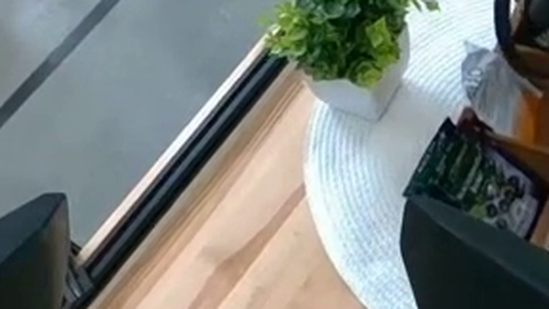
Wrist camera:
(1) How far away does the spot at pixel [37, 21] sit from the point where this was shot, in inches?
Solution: 85.3 in
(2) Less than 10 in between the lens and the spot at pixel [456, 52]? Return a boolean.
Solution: false
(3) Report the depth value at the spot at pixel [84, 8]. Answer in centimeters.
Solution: 213.8 cm
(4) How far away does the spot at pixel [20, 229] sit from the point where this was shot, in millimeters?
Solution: 85 mm
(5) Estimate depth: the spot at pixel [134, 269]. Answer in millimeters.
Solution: 522 mm
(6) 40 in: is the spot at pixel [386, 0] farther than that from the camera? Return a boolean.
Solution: false
